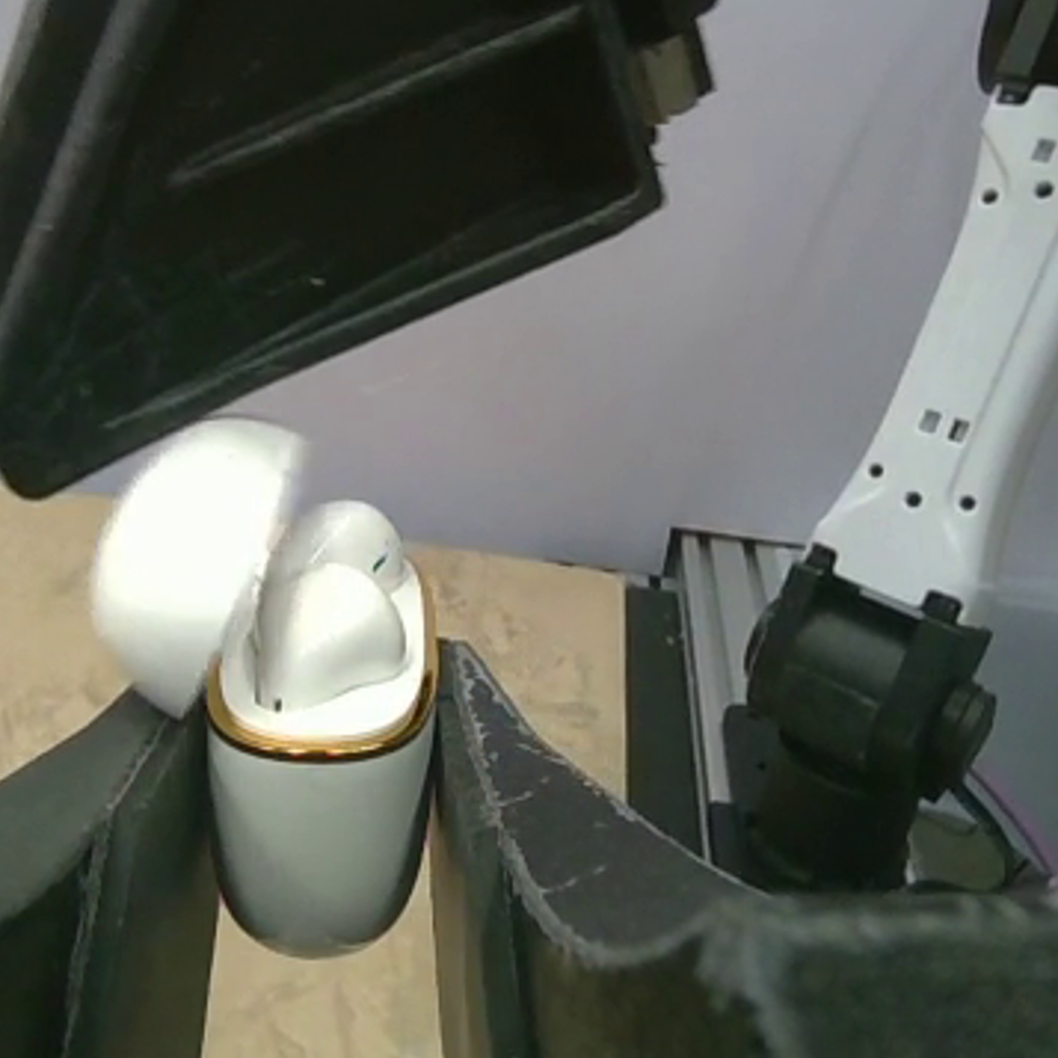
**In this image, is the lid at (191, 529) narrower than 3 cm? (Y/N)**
Y

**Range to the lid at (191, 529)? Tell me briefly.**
The depth of the lid at (191, 529) is 11.2 cm.

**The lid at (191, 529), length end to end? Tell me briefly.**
The longest measurement of the lid at (191, 529) is around 2.9 cm.

